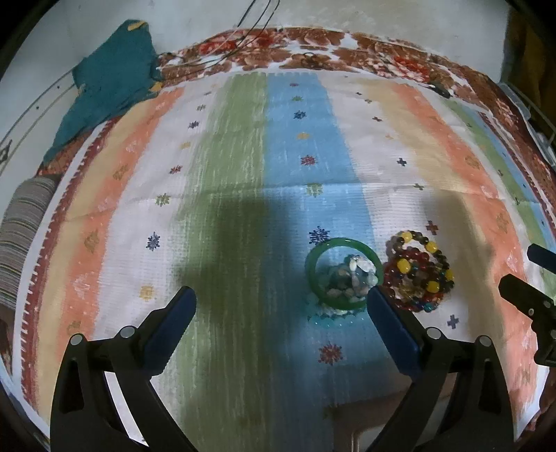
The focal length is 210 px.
Given point (148, 236) and point (435, 355), the farther one from the lens is point (148, 236).
From where the picture was taken, point (431, 225) is about 22 cm away.
The estimated depth of point (407, 301) from the camera is 18 cm.
